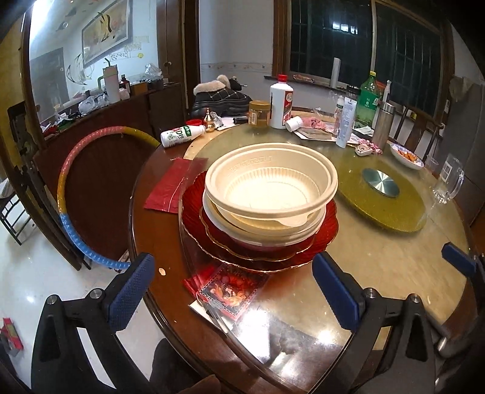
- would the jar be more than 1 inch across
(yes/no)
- yes
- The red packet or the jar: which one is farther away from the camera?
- I think the jar.
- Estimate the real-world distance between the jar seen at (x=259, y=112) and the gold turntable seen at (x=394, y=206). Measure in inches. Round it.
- The distance is about 18 inches.
